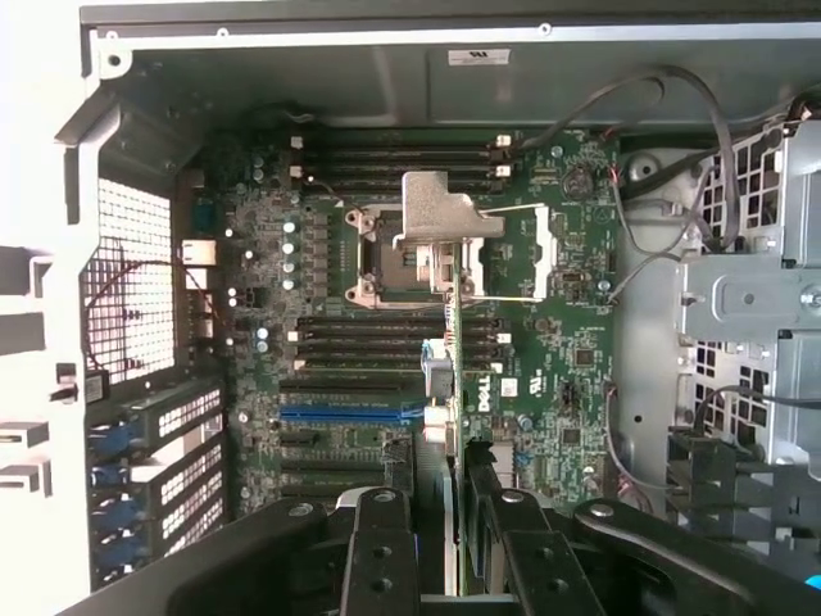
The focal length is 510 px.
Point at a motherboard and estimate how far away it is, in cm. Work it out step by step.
Location: (357, 365)
Opposite edges: (226, 323), (612, 312)
Span in pixels = sqrt((612 - 226)^2 + (323 - 312)^2) = 386 px
Real span ≈ 28.0 cm
Distance = focal length * real span / span in pixels = 510 * 28.0 / 386 = 37.0 cm
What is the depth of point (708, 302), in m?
0.279
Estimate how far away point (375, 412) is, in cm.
37.1
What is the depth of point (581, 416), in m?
0.367
